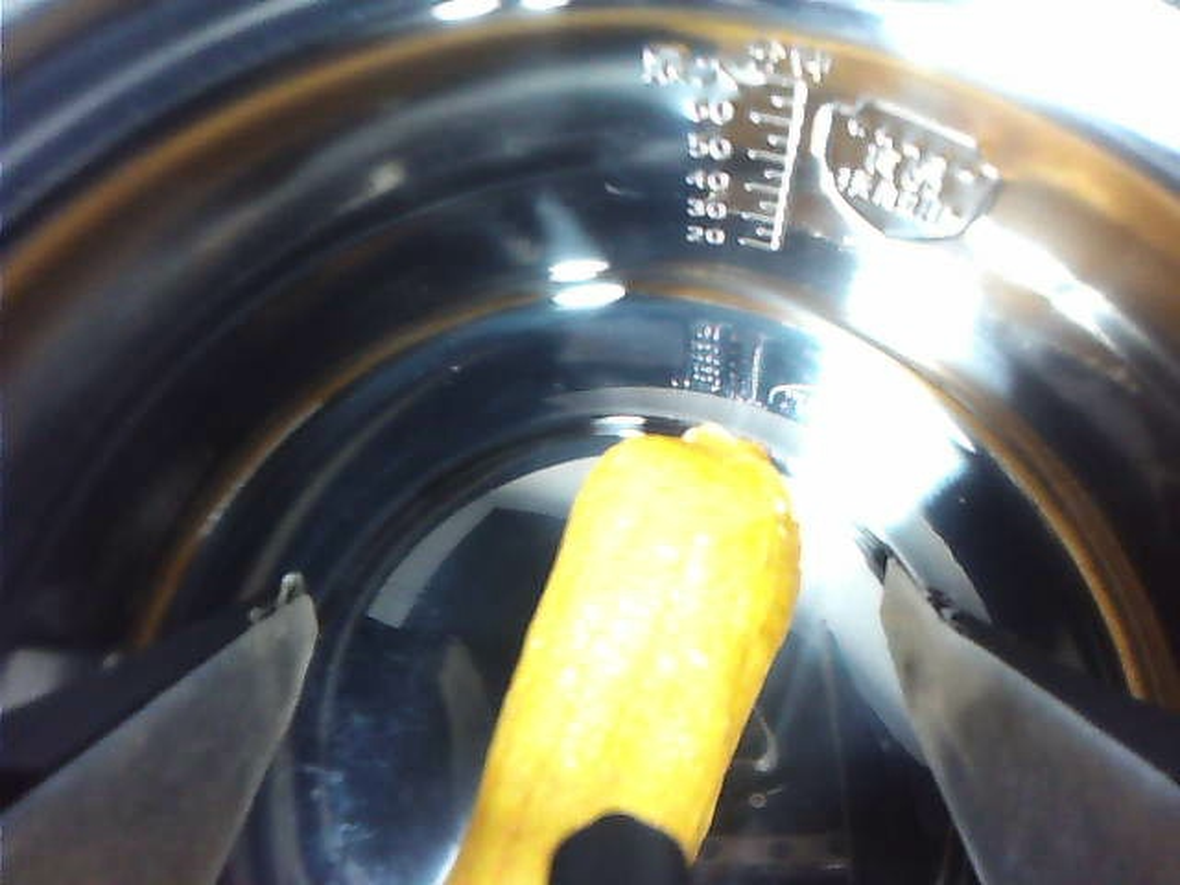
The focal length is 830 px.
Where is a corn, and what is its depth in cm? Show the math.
Pixel: (660, 618)
Opposite edges: (586, 825), (728, 436)
Size in the image = sqrt((728 - 586)^2 + (825 - 436)^2) = 414 px
True size: about 6.0 cm
Depth = focal length * true size / size in the image = 830 * 6.0 / 414 = 12.0 cm
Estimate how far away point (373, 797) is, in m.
0.173
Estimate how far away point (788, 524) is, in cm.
12.4
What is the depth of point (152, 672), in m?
0.095
